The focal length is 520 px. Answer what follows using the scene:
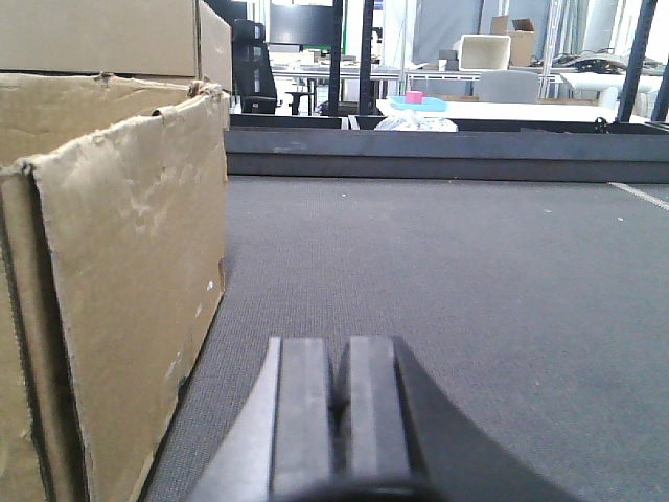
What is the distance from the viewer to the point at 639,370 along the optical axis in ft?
1.302

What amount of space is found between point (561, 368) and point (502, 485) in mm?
374

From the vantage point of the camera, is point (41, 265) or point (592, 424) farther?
point (592, 424)

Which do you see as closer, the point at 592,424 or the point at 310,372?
the point at 310,372

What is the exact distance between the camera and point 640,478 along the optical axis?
29.8 centimetres

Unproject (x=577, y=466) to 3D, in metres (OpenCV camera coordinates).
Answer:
(0.143, 0.137, 0.306)

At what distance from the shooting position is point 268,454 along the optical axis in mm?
76

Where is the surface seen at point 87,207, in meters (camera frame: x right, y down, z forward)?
(-0.093, -0.010, 0.197)

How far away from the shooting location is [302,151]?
90.7cm

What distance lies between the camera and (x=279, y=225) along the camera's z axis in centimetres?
68.4

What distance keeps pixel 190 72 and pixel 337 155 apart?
0.288 m

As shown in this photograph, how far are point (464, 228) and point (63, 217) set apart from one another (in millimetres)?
571

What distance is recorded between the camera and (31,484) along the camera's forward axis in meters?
0.192

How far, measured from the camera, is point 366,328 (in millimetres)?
443

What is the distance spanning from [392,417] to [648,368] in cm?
39.9

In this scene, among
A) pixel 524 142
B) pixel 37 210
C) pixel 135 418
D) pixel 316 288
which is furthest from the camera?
pixel 524 142

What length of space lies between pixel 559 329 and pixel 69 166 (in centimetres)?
40.7

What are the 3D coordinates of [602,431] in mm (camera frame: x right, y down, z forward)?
(173, 127, 334)

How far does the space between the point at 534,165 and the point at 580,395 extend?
24.76 inches

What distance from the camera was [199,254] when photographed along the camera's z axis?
1.246 ft

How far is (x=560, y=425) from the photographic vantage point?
0.339 meters

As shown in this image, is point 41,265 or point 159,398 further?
point 159,398

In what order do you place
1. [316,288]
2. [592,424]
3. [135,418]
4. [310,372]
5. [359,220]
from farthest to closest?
[359,220] > [316,288] > [592,424] > [135,418] > [310,372]
